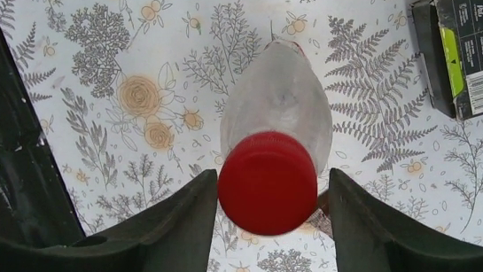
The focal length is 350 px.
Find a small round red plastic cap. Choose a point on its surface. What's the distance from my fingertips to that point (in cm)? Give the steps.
Where the fingertips would meet: pixel (272, 177), depth ≈ 14.9 cm
Small round red plastic cap: pixel (268, 174), depth ≈ 11.9 cm
Ahead = object depth − fingertip depth = 11.9 − 14.9 = -3.0 cm
Right of the fingertips ≈ -0.1 cm
Down from the fingertips ≈ -0.5 cm
Total distance = √(ahead² + right² + down²) = √((-3.0)² + (-0.1)² + (-0.5)²) = 3.0 cm
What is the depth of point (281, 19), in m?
0.31
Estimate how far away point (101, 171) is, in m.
0.36
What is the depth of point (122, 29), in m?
0.32
